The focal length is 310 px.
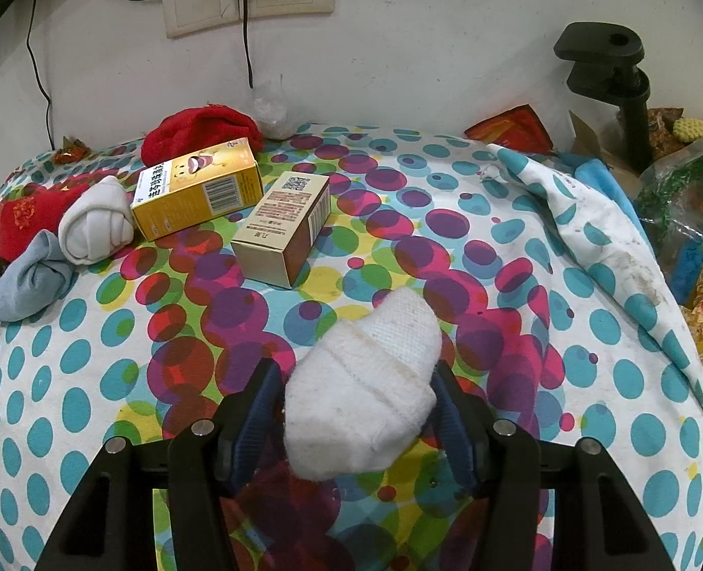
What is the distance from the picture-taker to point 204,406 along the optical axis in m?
0.113

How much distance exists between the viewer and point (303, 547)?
80mm

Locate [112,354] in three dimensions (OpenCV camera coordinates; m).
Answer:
(-0.123, 0.035, 0.124)

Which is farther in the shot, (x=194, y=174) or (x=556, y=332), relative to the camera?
(x=194, y=174)

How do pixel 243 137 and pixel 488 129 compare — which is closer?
pixel 243 137

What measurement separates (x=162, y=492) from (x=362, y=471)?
8.4cm

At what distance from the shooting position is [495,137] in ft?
0.835

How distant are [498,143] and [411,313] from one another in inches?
9.62

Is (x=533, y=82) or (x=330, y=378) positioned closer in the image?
(x=330, y=378)

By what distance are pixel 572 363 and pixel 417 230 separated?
0.114m

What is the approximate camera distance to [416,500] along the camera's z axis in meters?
0.091

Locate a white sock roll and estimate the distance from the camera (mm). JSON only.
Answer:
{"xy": [365, 390], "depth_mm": 86}

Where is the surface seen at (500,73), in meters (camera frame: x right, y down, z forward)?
(0.134, -0.192, 0.211)

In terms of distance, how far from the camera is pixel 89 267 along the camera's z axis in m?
0.160

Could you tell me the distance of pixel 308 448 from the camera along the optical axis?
7.7cm

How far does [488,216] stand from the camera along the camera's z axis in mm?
190

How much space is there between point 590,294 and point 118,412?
26.0 centimetres

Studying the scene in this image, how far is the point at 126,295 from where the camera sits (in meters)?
0.147
